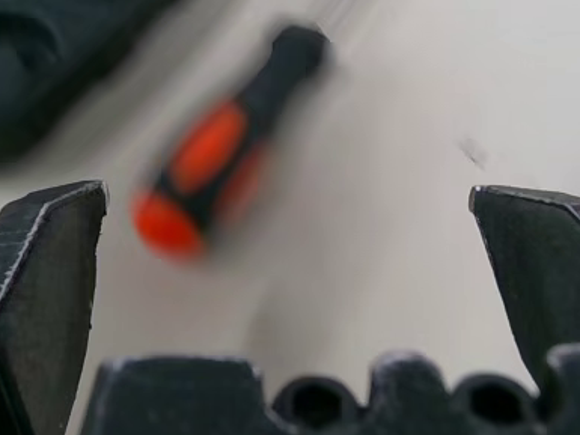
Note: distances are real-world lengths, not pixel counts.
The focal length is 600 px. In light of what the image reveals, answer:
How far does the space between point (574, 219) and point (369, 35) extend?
149 mm

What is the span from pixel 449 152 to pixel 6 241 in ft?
0.480

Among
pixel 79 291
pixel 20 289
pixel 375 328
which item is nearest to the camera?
pixel 20 289

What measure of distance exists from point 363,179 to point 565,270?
0.341 ft

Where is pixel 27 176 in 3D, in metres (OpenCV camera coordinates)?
(-0.081, -0.013, 0.179)

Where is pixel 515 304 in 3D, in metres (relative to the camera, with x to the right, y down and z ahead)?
(0.034, 0.013, 0.094)

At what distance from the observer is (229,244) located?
168 millimetres

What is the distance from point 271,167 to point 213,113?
2.5 cm

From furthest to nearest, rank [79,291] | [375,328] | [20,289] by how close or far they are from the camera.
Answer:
[375,328] > [79,291] > [20,289]

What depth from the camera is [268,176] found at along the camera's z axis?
0.588 ft

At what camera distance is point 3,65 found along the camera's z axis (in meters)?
0.188

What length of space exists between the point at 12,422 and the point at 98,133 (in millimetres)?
139

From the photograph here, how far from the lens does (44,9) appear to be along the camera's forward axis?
196 millimetres

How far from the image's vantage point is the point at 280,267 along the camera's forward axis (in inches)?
6.52

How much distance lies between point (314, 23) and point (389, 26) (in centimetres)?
2.7

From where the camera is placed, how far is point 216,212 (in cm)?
16.9

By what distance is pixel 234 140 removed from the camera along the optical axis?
0.580 ft

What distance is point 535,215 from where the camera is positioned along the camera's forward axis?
0.085 meters

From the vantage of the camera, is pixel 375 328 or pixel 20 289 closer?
pixel 20 289

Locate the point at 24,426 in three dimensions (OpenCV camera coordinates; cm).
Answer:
(-2.8, 2.2, 6.3)

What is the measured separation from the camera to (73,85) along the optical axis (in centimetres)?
18.6

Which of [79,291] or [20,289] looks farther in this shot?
[79,291]

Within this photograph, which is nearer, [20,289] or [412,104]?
[20,289]
